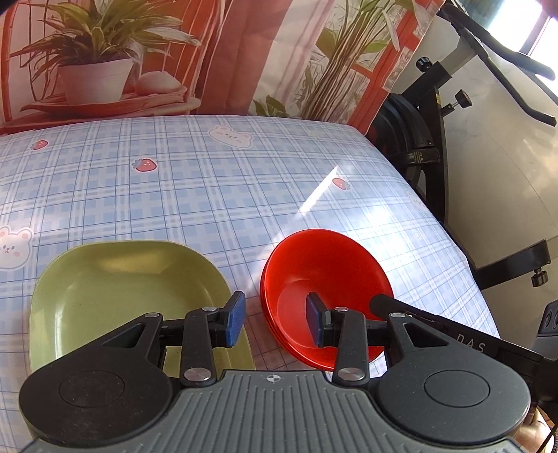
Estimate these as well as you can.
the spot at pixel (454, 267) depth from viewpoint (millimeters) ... 369
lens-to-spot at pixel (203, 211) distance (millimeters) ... 269
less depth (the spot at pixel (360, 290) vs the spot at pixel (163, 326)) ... spot at pixel (163, 326)
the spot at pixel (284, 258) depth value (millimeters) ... 213
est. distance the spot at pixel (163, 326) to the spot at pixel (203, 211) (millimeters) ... 194
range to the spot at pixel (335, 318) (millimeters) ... 103
